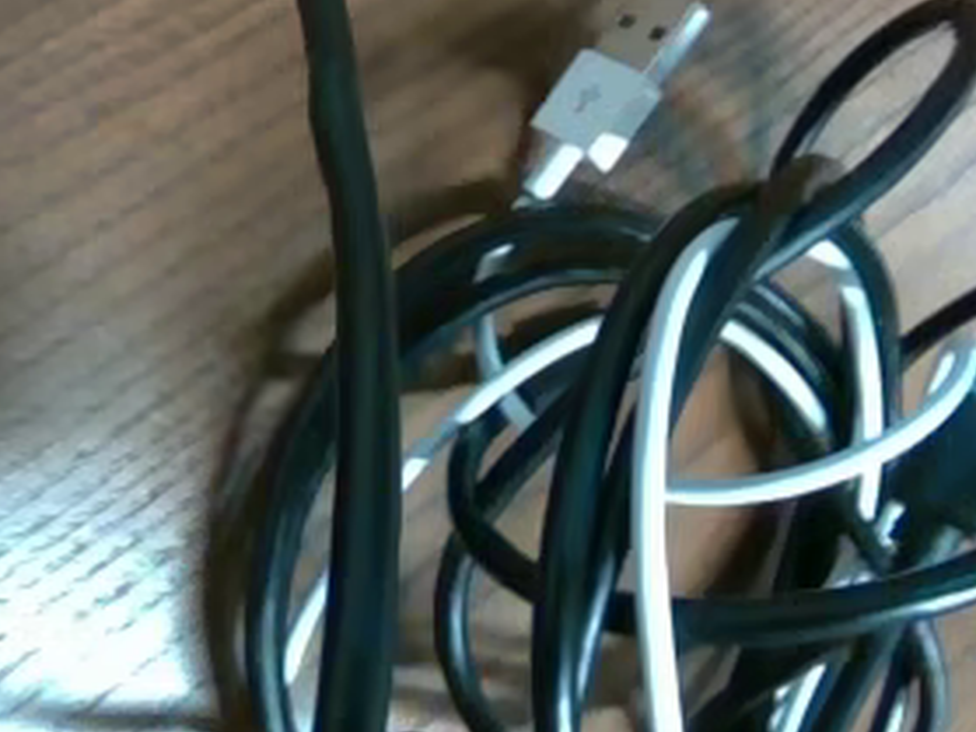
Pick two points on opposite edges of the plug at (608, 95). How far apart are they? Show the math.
Real span ≈ 1.4 cm
Opposite edges: (567, 67), (645, 121)
Apparent span = √((645 − 567)² + (121 − 67)²) = 95 px
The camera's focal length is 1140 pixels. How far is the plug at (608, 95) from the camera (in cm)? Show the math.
Depth = focal length × real span ÷ apparent span = 1140 × 1.4 ÷ 95 = 16.8 cm
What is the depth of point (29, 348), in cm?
13.5
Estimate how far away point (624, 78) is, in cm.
16.3
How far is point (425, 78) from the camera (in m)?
0.16
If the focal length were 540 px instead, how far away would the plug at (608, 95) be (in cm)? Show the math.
Depth = focal length × real span ÷ apparent span = 540 × 1.4 ÷ 95 = 8.0 cm
